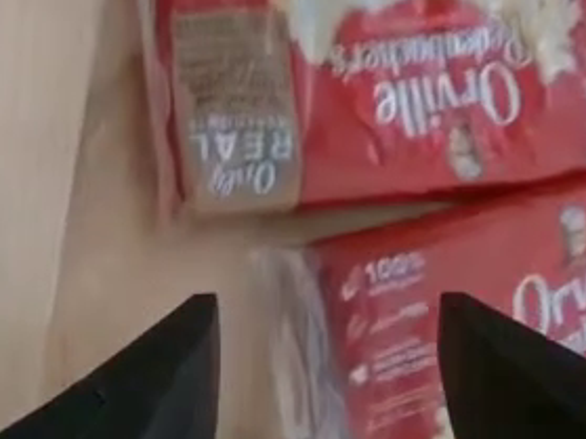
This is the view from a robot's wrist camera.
The depth of the spot at (276, 11) is 14.6 centimeters.
The photo places the spot at (351, 206) at a depth of 15.7 centimeters.
Looking through the camera, the spot at (456, 377) is about 9.8 centimeters away.
Of the spot at (416, 116) and the spot at (219, 137), the one nearer the lens is the spot at (219, 137).
The scene depth at the spot at (211, 230) is 14.7 centimeters.
Along the camera's viewing axis, the spot at (549, 374) is 7.7 centimeters out.
Taking depth into account, the spot at (276, 11) and the spot at (456, 377) are 8.7 centimeters apart.
